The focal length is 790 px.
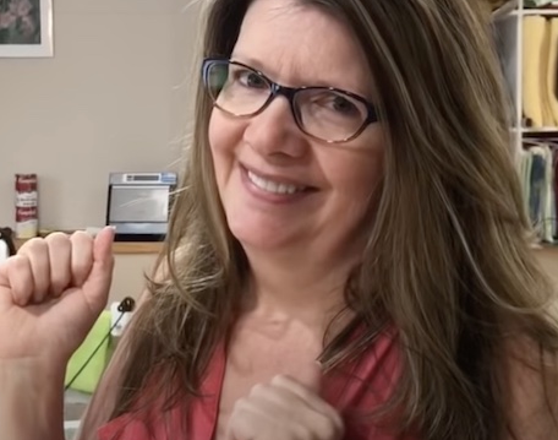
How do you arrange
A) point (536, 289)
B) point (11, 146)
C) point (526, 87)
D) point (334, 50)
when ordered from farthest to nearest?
point (11, 146) → point (526, 87) → point (536, 289) → point (334, 50)

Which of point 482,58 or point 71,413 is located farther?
point 71,413

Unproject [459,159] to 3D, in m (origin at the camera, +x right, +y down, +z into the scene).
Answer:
(0.10, -0.03, 0.44)

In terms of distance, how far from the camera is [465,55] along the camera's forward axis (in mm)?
431

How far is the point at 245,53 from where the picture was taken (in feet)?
1.39

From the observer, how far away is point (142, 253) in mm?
1266

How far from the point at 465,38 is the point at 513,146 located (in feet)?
0.38

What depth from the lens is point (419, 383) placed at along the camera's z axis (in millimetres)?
437

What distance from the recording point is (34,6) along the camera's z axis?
1.70m

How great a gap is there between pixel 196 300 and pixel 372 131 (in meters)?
0.17

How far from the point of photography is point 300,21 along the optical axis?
1.32 ft

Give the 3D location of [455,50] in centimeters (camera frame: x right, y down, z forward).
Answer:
(10, -9, 42)

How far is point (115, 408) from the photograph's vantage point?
510 millimetres

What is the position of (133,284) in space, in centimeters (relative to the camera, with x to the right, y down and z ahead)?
(-19, 8, 102)

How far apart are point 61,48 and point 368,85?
1.45m

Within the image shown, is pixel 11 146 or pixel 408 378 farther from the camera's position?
pixel 11 146

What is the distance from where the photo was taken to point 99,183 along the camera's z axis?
5.76 feet

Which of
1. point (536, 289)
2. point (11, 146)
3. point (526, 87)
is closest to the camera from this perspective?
point (536, 289)

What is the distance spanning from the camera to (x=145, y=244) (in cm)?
134

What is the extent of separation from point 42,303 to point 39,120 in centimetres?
137

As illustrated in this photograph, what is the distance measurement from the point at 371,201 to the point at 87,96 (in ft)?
4.63

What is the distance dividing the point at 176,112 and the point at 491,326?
1359 millimetres

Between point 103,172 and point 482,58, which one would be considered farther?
point 103,172
